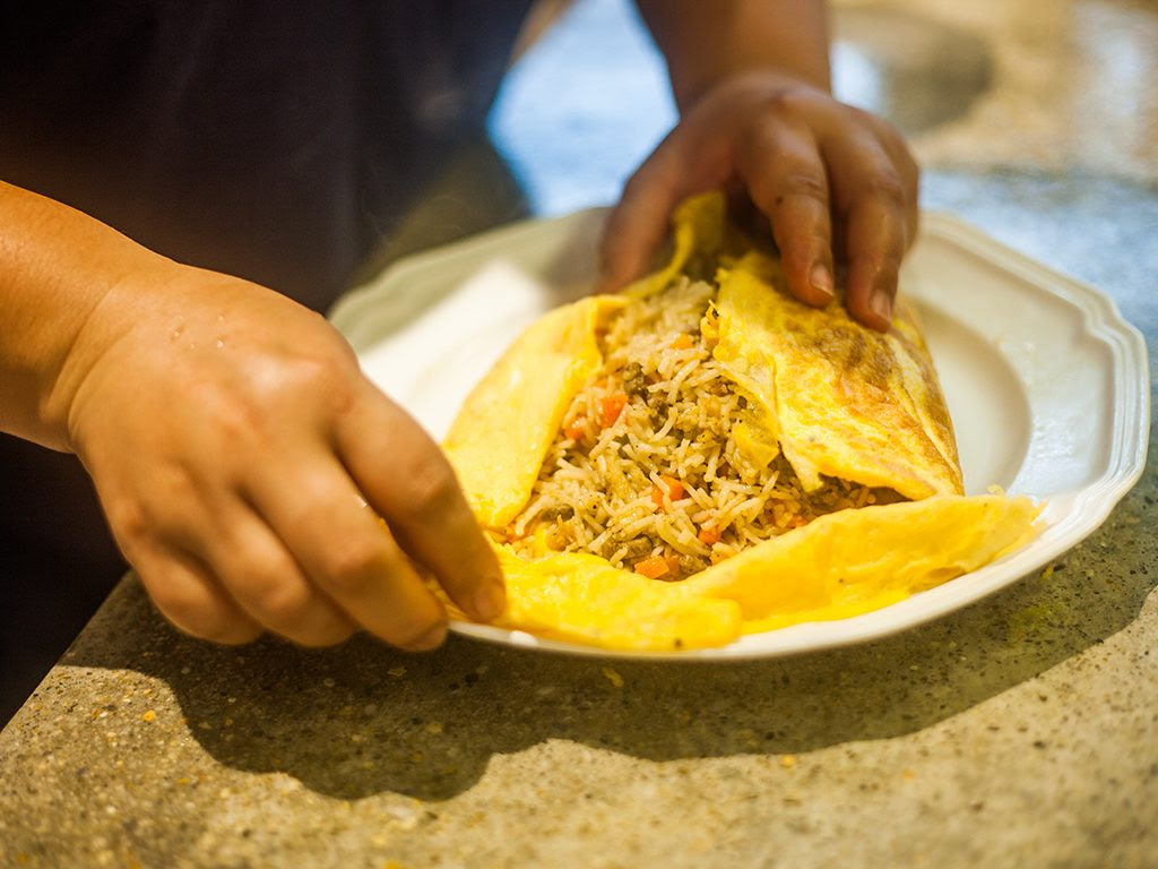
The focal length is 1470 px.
Between the food filling at (x=665, y=453) and the egg wrap at (x=772, y=429), what's the distance?
(A) 5.6 centimeters (B) 1.7 centimeters (C) 3.7 centimeters (D) 2.5 centimeters
(C) 3.7 centimeters

What is the Euclidean distance between the spot at (x=200, y=85) and the spot at (x=586, y=730)?
(A) 14.5 centimeters (B) 27.6 centimeters (C) 52.7 centimeters (D) 7.6 centimeters
(B) 27.6 centimeters

What's the camera depth reading for the food filling at (x=665, y=453)?
(A) 11.8 centimeters (B) 23.7 centimeters (C) 5.9 centimeters (D) 47.6 centimeters
(D) 47.6 centimeters

The spot at (x=408, y=722) is how far from the spot at (x=250, y=397)?
(A) 11.1 centimeters (B) 1.4 centimeters (C) 5.6 centimeters (D) 2.8 centimeters
(A) 11.1 centimeters

How do the spot at (x=200, y=85) and the egg wrap at (x=772, y=429) compare, which is closer to the camera?
(A) the egg wrap at (x=772, y=429) (B) the spot at (x=200, y=85)
(A) the egg wrap at (x=772, y=429)

Please tell me the depth of the spot at (x=250, y=397) as seen from the camera.
(A) 37.5 centimeters (B) 17.9 centimeters
(A) 37.5 centimeters

Work out how far the spot at (x=408, y=722) is from the camera's viewpoint.
(A) 62.6 centimeters (B) 42.6 centimeters
(B) 42.6 centimeters

How far does the camera sit from the spot at (x=586, y=730)?
(A) 42.1 centimeters (B) 176.5 centimeters (C) 361.2 centimeters (D) 86.2 centimeters
(A) 42.1 centimeters

